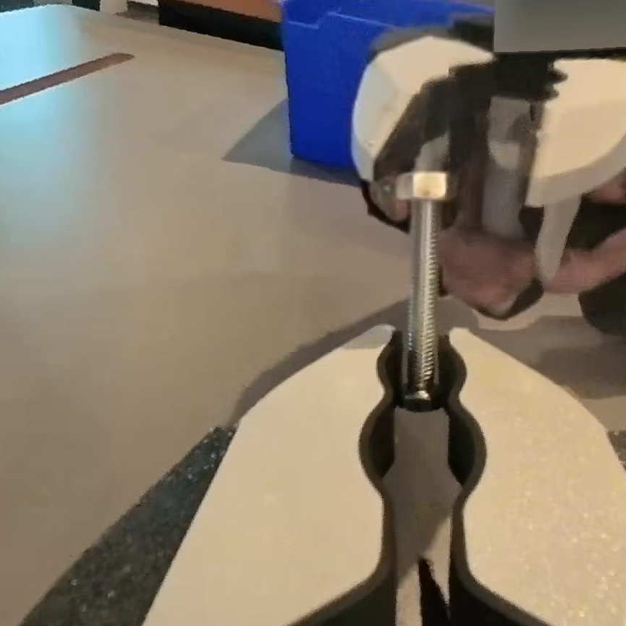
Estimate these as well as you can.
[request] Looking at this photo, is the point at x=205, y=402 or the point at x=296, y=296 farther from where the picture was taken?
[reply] The point at x=296, y=296, by depth.
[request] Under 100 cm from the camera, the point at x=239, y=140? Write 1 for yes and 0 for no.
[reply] 1
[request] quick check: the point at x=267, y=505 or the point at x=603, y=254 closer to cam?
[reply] The point at x=267, y=505 is closer.
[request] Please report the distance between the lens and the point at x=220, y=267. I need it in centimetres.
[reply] Looks like 33.2 cm.
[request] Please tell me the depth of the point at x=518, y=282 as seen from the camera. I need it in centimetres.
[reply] Approximately 21.8 cm.
